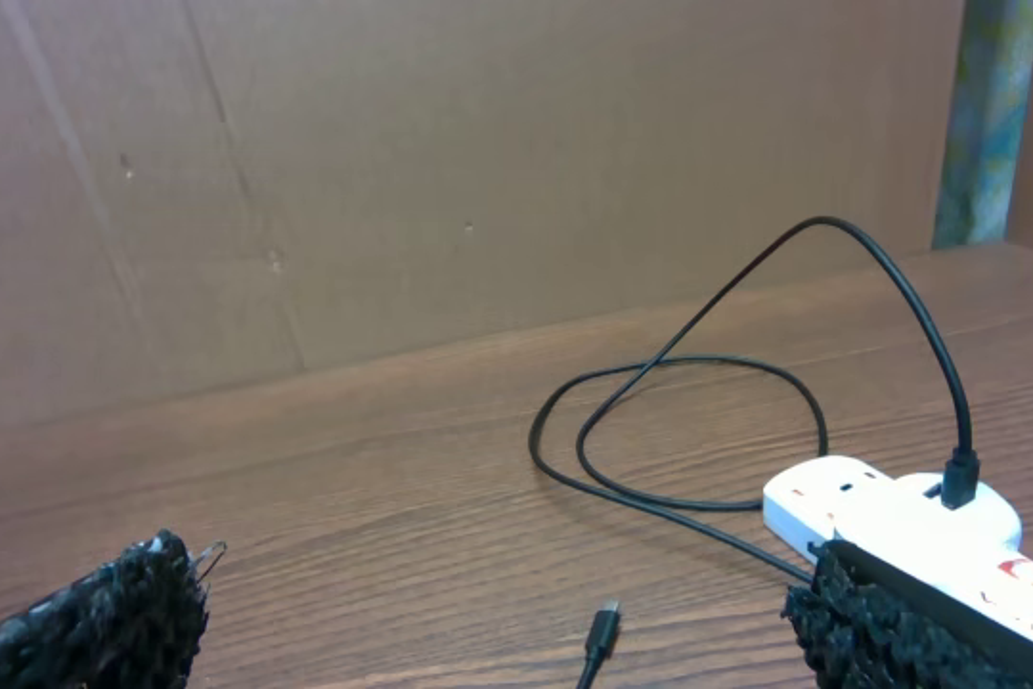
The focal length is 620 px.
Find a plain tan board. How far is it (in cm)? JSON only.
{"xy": [532, 161], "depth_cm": 58.1}
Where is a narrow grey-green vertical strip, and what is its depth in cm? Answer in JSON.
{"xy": [1001, 27], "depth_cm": 59.8}
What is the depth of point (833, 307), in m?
0.562
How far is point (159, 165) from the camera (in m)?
0.557
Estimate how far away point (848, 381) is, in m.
0.453
